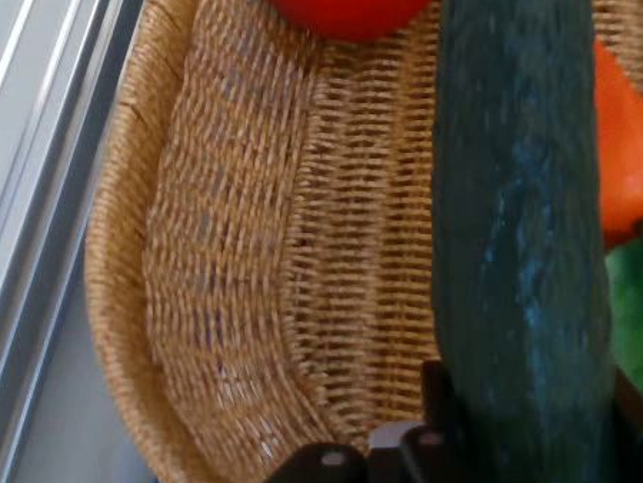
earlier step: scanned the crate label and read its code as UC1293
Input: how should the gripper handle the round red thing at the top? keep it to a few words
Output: gently, without squeezing hard
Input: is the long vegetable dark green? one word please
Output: yes
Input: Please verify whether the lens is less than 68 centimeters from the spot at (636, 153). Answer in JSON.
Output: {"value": true}
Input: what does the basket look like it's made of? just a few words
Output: woven wicker or rattan
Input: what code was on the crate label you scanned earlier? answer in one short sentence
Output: the crate label's code was UC1293.
